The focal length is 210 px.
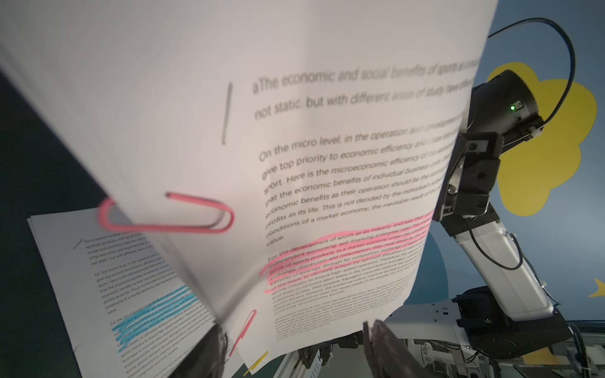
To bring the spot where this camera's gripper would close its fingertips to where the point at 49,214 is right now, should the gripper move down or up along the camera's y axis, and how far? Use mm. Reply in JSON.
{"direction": "up", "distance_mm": 43}

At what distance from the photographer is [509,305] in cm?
32.1

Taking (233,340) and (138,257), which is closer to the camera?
(233,340)

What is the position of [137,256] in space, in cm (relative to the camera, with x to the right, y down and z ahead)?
(-21.5, 6.3, 28.2)

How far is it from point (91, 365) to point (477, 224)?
0.481 m

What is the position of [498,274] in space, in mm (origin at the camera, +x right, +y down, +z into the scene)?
(290, 92, 305)

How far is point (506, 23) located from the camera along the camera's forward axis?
0.472 metres

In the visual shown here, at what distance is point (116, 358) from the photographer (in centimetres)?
24.4

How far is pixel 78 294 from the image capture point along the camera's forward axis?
0.755ft

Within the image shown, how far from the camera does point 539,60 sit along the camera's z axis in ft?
1.527

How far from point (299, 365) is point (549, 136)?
0.768 metres

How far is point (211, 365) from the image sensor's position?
7.3 cm

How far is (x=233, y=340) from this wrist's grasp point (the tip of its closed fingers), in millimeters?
132

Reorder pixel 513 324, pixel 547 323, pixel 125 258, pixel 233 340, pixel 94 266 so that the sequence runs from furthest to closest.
pixel 513 324 → pixel 547 323 → pixel 125 258 → pixel 94 266 → pixel 233 340

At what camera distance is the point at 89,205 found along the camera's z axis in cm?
25.3

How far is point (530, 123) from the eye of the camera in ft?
0.704

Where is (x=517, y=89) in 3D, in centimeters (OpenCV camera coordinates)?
(22.0, -11.0, 21.2)

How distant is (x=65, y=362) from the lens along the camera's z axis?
0.213 meters

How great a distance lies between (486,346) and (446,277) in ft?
1.212

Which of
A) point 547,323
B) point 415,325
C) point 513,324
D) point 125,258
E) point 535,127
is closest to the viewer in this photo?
point 535,127

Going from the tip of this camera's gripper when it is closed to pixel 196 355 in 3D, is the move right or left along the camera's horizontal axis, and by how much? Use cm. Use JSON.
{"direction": "left", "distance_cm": 3.4}

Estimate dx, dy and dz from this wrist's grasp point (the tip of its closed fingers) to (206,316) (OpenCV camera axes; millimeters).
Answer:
(-149, 116, 246)

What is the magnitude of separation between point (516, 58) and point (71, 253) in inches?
34.00

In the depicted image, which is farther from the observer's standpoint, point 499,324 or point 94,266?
point 499,324

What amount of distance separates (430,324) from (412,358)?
451 millimetres

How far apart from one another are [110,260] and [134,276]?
3.3 centimetres

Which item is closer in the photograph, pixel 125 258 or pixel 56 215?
pixel 56 215
